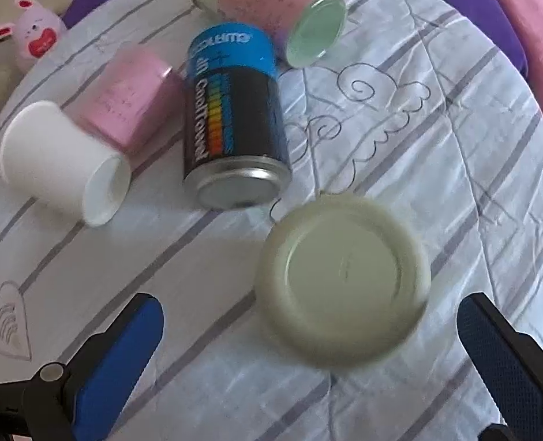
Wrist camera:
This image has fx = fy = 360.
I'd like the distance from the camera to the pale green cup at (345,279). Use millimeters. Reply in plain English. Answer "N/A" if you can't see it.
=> Seen from the camera, the pale green cup at (345,279) lies at a depth of 111 millimeters.
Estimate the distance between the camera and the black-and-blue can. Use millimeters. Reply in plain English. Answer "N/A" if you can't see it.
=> Relative to the camera, the black-and-blue can sits at a depth of 185 millimeters.
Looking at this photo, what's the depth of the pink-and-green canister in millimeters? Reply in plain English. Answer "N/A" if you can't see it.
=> Along the camera's viewing axis, the pink-and-green canister is 221 millimeters out.
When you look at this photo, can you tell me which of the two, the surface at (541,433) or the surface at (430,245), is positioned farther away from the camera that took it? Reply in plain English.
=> Looking at the surface at (541,433) and the surface at (430,245), the one further back is the surface at (430,245).
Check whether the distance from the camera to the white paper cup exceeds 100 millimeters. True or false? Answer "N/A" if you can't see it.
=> True
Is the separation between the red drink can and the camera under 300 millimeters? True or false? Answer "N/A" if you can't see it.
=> N/A
